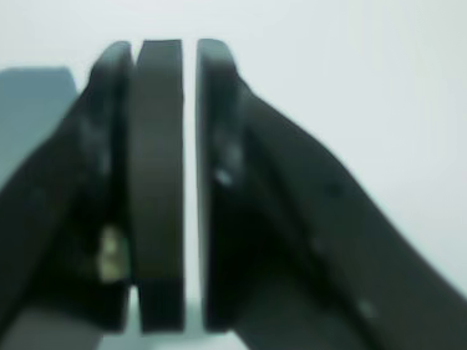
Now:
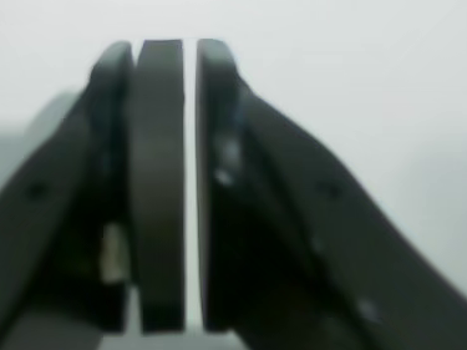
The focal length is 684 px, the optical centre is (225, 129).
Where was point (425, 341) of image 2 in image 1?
on the gripper
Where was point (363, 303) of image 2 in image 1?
on the gripper
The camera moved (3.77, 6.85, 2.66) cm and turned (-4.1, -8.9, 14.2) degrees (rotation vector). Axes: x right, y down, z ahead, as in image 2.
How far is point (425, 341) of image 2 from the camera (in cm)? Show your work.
Same point in image 1: it moves with the camera, so can't triangulate
Estimated depth ≈ 6.0 cm
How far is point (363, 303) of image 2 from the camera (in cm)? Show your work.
Same point in image 1: it moves with the camera, so can't triangulate
Estimated depth ≈ 6.4 cm
